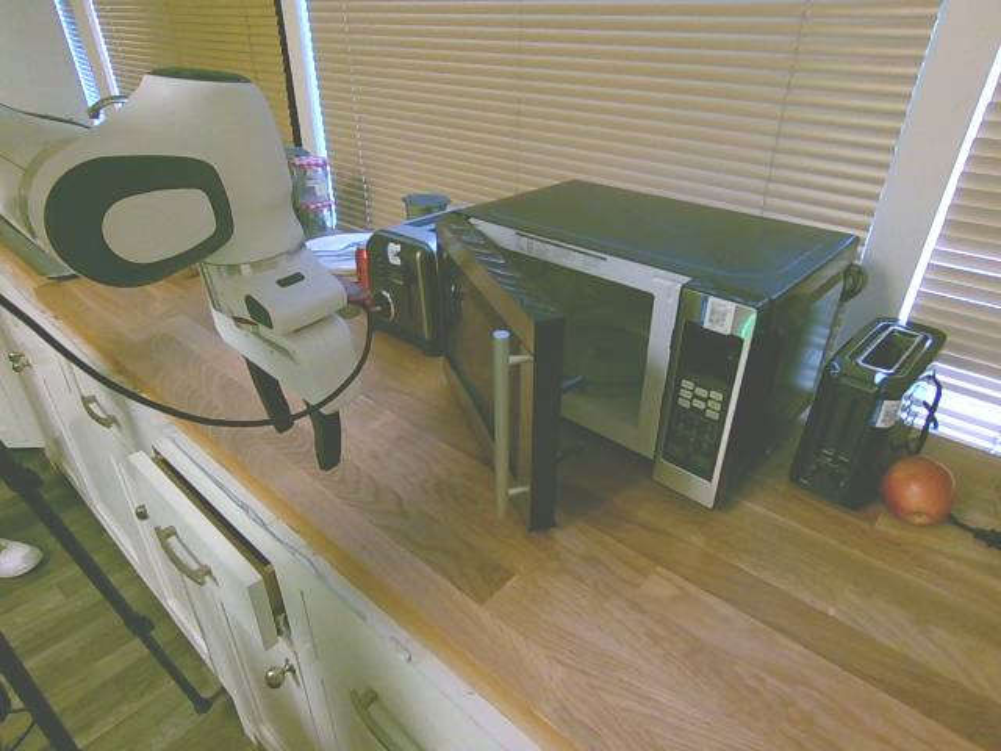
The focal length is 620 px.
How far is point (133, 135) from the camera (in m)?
0.391
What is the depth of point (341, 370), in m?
0.497
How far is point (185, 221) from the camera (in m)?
0.406
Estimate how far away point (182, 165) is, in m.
0.400
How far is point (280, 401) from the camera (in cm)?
63.2
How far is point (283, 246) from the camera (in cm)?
48.2
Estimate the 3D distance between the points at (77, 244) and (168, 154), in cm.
8.0
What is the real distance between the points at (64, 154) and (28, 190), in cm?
3.5
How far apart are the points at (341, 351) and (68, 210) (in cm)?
19.8
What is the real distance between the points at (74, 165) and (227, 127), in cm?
9.6
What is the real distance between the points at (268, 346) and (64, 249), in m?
0.175
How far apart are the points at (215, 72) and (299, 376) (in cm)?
22.7
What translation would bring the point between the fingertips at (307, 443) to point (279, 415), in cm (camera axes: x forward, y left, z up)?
1.1, 3.2, 2.8
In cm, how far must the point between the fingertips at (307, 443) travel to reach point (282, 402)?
5.0
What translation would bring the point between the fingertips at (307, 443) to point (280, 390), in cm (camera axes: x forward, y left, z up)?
0.1, 2.7, 5.4
